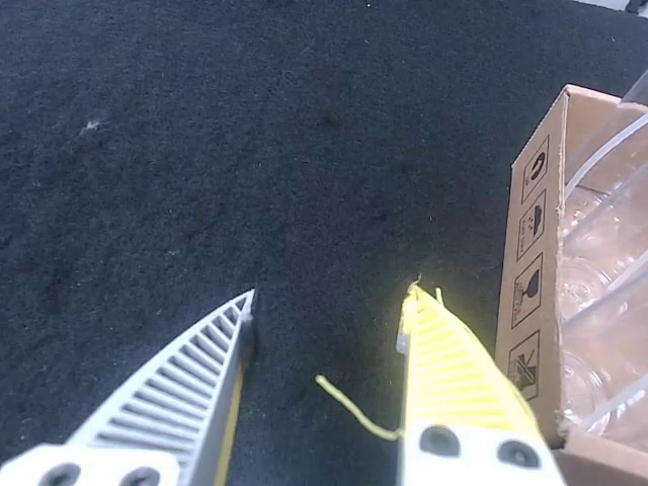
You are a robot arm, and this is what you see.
### What is the distance between the camera and point (x=419, y=237)? (in m) Roughly is fine. Tell me briefly.
0.21 m from the camera.

### Which is nearer in depth, point (x=317, y=320) or point (x=189, y=93)? Tell me briefly.
Should be point (x=317, y=320).

### Camera-to-table at (x=204, y=122) range? (in m) Roughly is fine. Tell me briefly.
Roughly 0.24 m from the viewpoint.

### How far is point (x=489, y=268) from me, looking through this camera? (in m) Roughly is fine. Tell me briefly.
About 0.21 m.

### how much farther is point (x=330, y=276) compared to point (x=217, y=399)
(in m) Roughly is fine. Tell me briefly.
It's 0.12 m deeper.

### the depth at point (x=78, y=207)? (in m) Roughly is fine. Tell me briefly.
Approximately 0.20 m.

### Give me the direct distance from point (x=78, y=207) to the table at (x=204, y=122). (in m) Roughly is fine. Tell me briefly.
Close to 0.07 m.

